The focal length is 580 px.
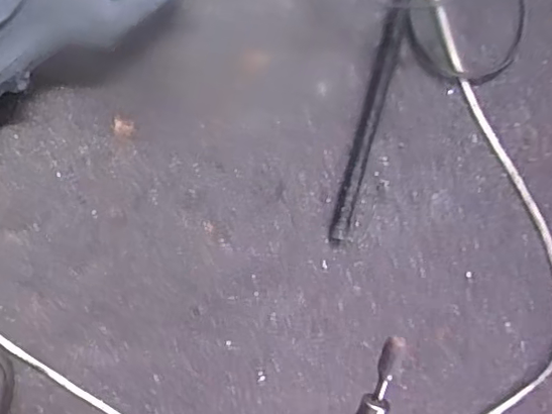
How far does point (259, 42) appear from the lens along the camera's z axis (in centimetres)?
53.8

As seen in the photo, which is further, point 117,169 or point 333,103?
point 333,103

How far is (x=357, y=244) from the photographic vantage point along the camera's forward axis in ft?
1.914

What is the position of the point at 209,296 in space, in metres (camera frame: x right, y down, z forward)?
(-0.063, 0.083, 0.541)

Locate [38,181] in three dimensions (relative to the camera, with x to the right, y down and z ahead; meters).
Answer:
(-0.209, -0.023, 0.486)

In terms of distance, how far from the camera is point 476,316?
629 millimetres

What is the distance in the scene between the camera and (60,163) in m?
0.491

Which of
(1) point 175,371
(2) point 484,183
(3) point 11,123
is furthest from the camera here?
(2) point 484,183

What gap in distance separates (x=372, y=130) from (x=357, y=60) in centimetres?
6.6

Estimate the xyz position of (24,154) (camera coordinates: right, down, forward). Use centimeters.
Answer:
(-22.0, -4.6, 48.1)

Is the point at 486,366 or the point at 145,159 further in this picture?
the point at 486,366

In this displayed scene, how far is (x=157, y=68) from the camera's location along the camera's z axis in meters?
0.510

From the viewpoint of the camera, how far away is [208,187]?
53.6cm

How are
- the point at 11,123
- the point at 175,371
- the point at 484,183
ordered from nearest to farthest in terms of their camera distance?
the point at 11,123 < the point at 175,371 < the point at 484,183

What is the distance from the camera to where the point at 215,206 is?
54.0 centimetres

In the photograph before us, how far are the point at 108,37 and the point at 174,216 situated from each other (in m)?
0.166

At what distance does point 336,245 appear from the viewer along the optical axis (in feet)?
1.892

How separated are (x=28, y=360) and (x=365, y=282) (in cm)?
32.2

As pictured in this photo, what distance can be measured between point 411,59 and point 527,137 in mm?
148

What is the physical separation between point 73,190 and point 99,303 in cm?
10.6

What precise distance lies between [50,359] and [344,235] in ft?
0.962

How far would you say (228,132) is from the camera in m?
0.536

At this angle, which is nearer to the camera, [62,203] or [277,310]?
[62,203]
